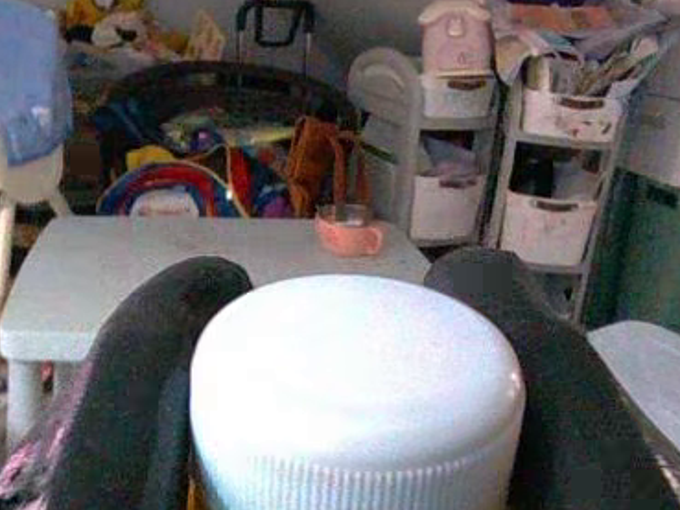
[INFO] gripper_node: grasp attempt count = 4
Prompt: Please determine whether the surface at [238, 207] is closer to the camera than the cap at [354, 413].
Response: no

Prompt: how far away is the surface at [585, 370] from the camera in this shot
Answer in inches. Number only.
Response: 2.9

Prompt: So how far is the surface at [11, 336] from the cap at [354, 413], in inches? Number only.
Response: 39.4

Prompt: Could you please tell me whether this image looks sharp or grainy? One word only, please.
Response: Grainy

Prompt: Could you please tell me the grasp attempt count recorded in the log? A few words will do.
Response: 4 grasp attempts

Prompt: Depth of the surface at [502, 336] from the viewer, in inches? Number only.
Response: 2.8

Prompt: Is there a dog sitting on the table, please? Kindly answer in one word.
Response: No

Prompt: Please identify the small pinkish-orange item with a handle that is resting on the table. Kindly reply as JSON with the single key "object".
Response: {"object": "cup"}

